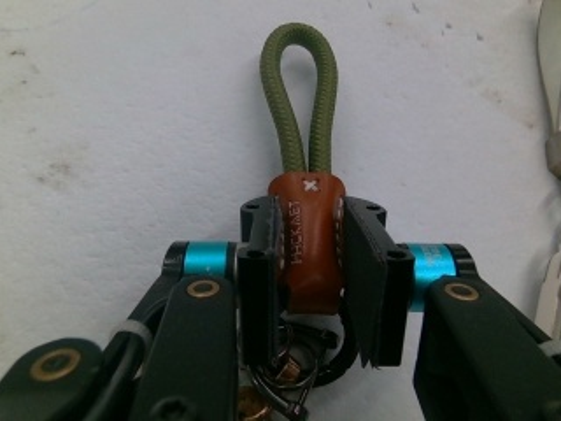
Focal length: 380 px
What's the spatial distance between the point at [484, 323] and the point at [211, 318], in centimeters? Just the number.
4.4
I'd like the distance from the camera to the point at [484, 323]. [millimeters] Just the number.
61
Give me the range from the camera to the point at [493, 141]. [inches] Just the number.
5.7
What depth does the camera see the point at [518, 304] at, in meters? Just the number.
0.121
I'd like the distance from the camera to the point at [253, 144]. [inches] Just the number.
5.2
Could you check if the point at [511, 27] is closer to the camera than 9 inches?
yes
